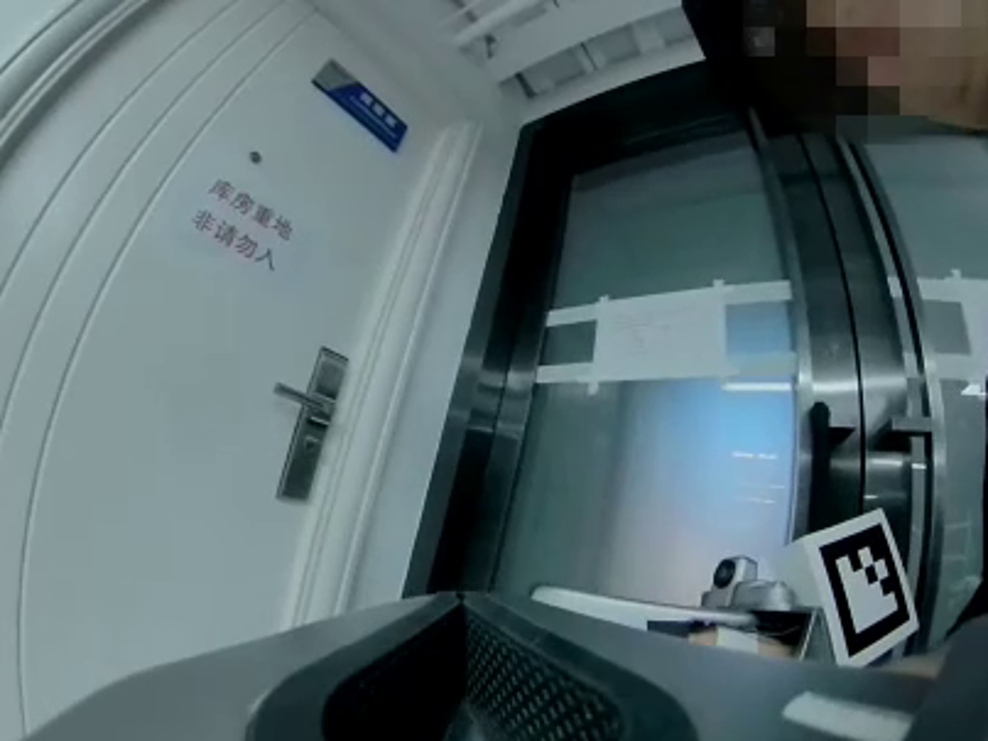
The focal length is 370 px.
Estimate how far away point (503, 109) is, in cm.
124.8
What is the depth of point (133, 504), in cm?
50.6
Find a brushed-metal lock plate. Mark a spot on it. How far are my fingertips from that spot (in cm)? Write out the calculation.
Where the fingertips would meet: at (481, 592), depth ~ 11.0 cm
Brushed-metal lock plate: at (317, 406), depth ~ 75.7 cm
Forward = object depth - fingertip depth = 75.7 - 11.0 = 64.7 cm
Right of the fingertips ~ -30.3 cm
Down from the fingertips ~ -9.0 cm
Distance = sqrt(forward**2 + right**2 + down**2) = sqrt(64.7**2 + (-30.3)**2 + (-9.0)**2) = 72.0 cm
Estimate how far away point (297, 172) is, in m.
0.698
